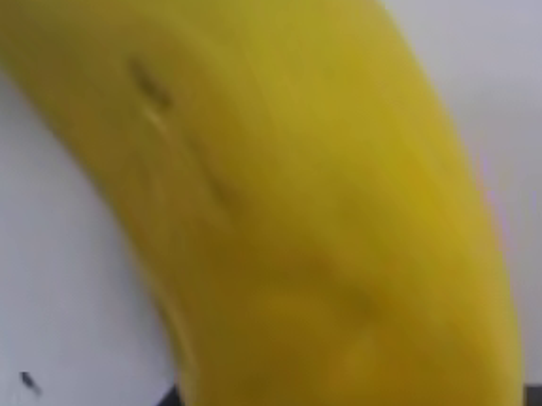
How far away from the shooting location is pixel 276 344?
0.09m

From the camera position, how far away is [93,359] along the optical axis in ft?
0.42

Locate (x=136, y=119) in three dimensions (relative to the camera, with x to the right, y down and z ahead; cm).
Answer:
(-1.2, -0.8, 9.0)

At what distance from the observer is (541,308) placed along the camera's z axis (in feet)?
0.41

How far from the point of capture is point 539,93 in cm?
12.3

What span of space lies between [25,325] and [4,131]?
1.00 inches

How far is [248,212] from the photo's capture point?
8.7 cm

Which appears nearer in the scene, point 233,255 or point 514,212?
point 233,255

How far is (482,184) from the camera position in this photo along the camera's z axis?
12.4 centimetres

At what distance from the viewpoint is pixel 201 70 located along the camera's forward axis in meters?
0.09

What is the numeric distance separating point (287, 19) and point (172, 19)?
1.0cm

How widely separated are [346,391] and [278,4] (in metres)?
0.04

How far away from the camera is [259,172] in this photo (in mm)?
87

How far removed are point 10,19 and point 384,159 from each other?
0.04 m

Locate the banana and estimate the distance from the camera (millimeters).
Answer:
(320,280), 87 millimeters

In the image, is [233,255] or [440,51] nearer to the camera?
[233,255]

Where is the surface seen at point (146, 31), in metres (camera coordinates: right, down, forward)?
(-0.011, -0.015, 0.088)
